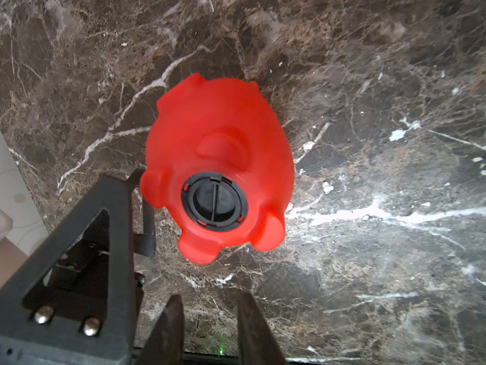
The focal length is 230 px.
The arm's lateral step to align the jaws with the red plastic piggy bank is 4 mm right.
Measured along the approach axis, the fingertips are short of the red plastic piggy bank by 58 mm.
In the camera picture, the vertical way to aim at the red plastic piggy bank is up.
